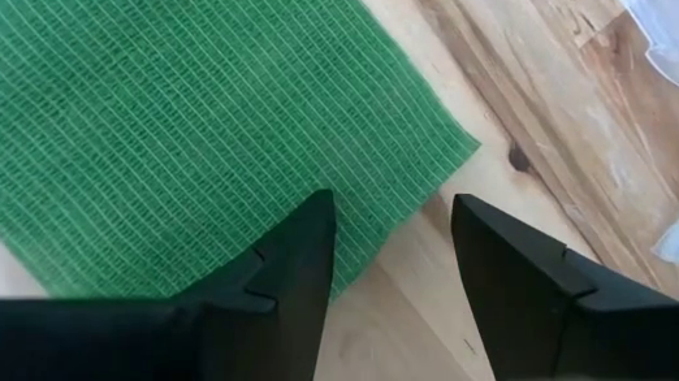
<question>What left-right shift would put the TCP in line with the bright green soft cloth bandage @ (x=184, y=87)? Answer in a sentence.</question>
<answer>The left/right gap between the gripper fingers and the bright green soft cloth bandage @ (x=184, y=87) measures 5.1 cm to the left.</answer>
